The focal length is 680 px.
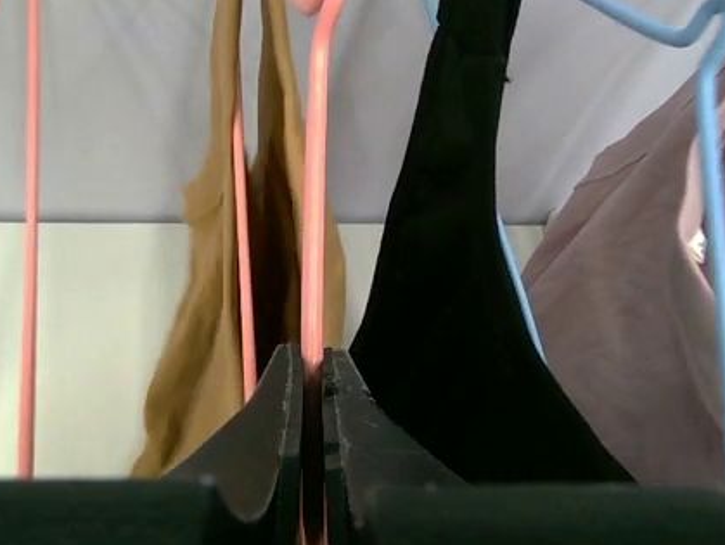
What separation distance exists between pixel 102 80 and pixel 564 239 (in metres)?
0.322

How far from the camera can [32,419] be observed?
0.487 m

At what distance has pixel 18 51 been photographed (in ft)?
1.307

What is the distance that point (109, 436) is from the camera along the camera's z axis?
1.619ft

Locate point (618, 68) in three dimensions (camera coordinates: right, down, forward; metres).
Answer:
(0.177, -0.142, 0.477)

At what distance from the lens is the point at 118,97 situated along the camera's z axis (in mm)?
445

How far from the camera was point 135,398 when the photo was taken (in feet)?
1.675

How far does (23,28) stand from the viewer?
1.258ft

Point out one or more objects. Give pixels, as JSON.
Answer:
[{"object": "pink hanger", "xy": [314, 172]}]

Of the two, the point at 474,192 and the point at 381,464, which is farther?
the point at 474,192

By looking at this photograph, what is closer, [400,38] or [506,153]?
[400,38]

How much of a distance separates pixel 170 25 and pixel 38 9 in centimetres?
7.2

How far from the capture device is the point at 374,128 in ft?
1.667

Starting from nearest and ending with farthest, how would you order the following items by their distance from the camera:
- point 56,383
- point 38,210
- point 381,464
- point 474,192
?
1. point 381,464
2. point 474,192
3. point 56,383
4. point 38,210

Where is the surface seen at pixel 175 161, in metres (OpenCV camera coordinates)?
(-0.144, -0.085, 0.514)

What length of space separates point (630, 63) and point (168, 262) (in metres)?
0.388

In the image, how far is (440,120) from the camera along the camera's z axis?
0.258 m

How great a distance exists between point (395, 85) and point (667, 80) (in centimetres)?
19.7
